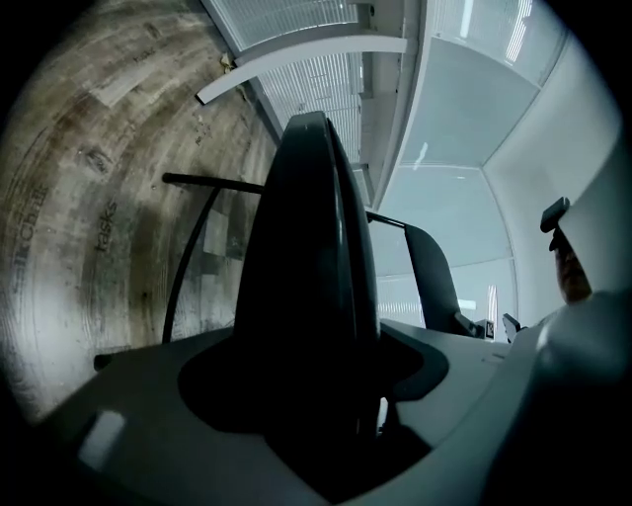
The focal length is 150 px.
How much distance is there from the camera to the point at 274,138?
3.124ft

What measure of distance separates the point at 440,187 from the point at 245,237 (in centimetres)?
186.3

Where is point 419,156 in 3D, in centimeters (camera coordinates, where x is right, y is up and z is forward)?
(112.6, 100.6, 123.3)

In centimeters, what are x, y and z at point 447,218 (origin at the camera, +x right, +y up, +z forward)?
(131.6, 31.2, 115.1)

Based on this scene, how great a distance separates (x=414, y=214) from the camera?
124.0 cm

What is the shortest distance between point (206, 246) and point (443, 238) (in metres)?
1.716

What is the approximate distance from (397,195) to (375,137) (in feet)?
2.380

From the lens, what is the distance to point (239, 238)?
0.563 meters

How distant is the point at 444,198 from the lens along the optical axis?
1.193 meters

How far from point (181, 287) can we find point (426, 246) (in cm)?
74.0

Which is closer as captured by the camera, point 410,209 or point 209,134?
point 209,134

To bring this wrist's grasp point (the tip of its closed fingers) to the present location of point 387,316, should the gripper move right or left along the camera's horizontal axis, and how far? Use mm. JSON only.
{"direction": "right", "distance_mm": 613}

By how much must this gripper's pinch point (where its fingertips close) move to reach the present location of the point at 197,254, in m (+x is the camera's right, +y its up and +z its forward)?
(-0.343, 0.042, 0.257)

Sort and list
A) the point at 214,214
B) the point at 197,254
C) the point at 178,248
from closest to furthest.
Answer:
the point at 178,248
the point at 197,254
the point at 214,214

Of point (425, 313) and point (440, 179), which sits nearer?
point (425, 313)

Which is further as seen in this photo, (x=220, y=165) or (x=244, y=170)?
(x=244, y=170)

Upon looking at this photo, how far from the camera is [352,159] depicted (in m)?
1.226

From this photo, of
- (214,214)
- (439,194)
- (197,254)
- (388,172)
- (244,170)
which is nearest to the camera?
(197,254)

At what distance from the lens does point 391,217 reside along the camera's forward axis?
1.287 m

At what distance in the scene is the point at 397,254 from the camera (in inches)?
47.49

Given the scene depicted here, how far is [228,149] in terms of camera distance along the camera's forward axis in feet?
1.625

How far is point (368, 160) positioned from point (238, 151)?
1037 millimetres

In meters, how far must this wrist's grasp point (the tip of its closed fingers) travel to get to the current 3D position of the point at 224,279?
0.474

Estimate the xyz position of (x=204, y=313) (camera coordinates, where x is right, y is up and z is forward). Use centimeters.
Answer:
(-31.8, -18.5, 35.8)

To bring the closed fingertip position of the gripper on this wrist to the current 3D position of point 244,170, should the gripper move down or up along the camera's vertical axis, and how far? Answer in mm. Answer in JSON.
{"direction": "up", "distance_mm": 429}

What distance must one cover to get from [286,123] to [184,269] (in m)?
1.251

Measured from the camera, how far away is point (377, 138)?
0.727 meters
